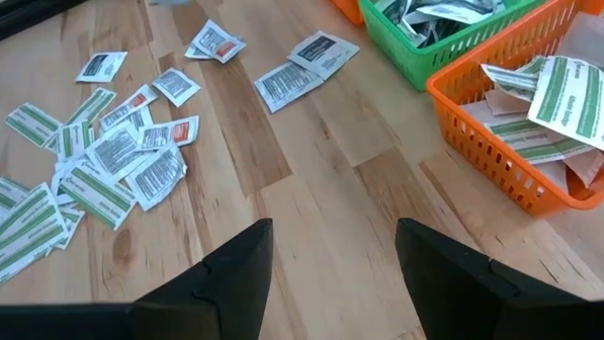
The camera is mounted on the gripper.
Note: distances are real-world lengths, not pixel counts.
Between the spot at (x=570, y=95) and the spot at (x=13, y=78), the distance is 60.7 cm.
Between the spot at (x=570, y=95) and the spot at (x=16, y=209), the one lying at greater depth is the spot at (x=16, y=209).
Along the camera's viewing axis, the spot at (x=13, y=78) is 44.4 cm out.
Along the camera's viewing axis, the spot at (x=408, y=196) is 23.3 cm out.
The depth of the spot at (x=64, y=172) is 32.2 cm.
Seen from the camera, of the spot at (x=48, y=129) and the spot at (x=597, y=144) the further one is the spot at (x=48, y=129).
